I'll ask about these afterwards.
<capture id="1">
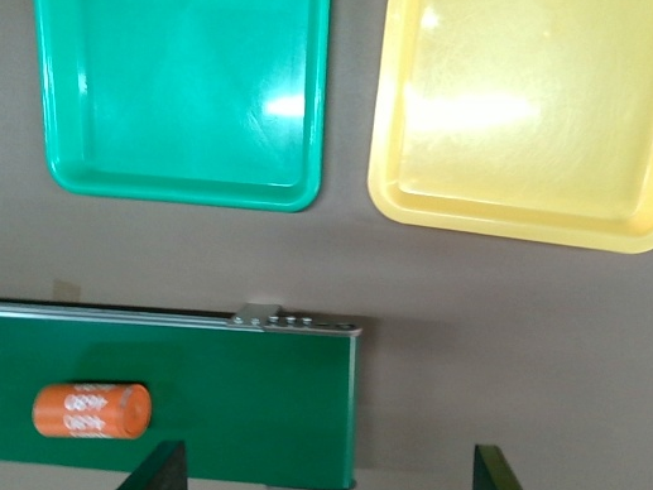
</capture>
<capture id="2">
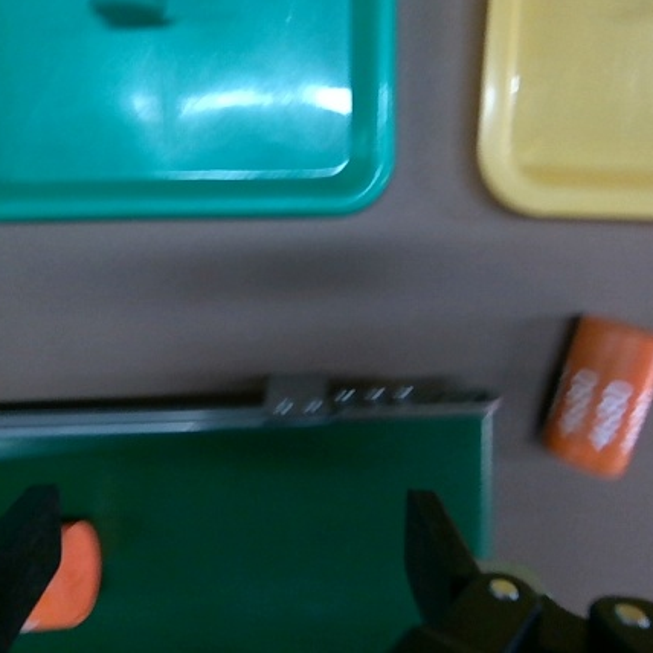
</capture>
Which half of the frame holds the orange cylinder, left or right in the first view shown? left
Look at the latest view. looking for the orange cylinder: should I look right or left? right
